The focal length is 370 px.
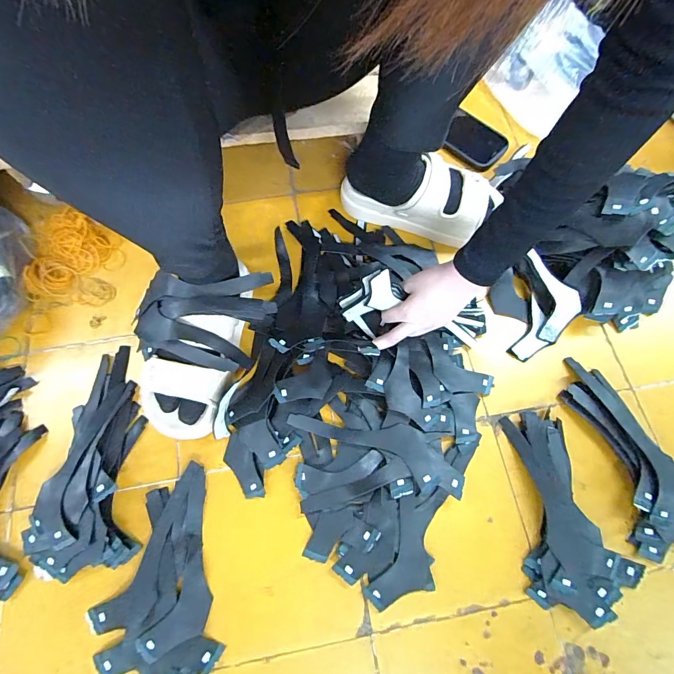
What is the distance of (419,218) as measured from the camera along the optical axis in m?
0.537

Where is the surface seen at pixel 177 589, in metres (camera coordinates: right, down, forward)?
(-0.176, 0.281, 0.407)

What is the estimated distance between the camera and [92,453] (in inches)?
17.30

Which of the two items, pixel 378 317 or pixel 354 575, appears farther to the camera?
pixel 378 317

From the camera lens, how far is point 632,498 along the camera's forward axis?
0.423m

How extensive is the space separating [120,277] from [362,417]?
1.337 feet

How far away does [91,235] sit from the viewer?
0.542 meters

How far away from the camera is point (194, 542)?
16.76 inches

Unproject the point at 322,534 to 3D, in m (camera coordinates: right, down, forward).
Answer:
(-0.017, 0.231, 0.429)

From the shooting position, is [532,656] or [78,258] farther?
[78,258]

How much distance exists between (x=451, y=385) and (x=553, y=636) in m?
0.286

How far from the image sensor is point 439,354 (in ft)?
1.641

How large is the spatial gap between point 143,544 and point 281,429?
0.668 feet

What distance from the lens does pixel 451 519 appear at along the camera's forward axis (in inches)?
17.08

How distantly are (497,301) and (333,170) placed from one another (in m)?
0.337

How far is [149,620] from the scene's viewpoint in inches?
15.43

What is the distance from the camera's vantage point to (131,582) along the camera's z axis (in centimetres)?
41.3

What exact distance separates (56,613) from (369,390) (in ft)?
1.407

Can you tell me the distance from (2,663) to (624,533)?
2.288 feet

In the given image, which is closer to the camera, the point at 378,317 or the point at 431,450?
the point at 431,450

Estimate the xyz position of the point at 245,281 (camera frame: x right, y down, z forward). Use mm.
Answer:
(-103, -62, 412)
